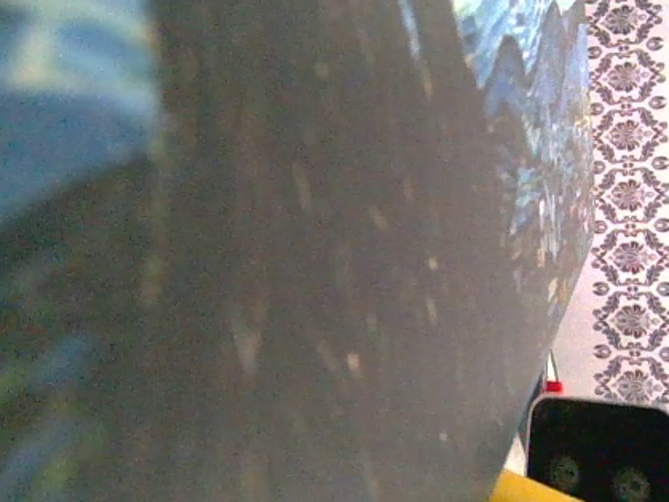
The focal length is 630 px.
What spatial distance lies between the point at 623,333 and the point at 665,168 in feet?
0.53

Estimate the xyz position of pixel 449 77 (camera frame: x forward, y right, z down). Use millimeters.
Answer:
(67, 12, -19)

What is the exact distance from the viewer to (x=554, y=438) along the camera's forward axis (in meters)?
0.18

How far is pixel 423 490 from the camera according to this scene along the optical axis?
61mm

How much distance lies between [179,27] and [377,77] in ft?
0.07

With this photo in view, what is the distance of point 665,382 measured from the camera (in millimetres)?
570

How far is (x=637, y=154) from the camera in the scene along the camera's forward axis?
1.979 feet

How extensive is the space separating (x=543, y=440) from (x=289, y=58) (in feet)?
0.55

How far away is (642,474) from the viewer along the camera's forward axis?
0.536 ft

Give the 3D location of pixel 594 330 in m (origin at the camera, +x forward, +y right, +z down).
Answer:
(0.600, 0.247, 0.075)

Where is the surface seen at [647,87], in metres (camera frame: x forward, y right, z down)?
(0.606, 0.306, -0.160)

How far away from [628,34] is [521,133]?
2.067ft

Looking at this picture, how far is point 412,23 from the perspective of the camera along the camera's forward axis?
0.06 metres

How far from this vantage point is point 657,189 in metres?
0.59

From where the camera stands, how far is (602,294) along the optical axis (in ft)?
1.97

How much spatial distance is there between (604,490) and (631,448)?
13 millimetres

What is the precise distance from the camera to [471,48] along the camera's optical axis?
0.07 m

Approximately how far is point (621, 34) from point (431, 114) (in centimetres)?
65.7
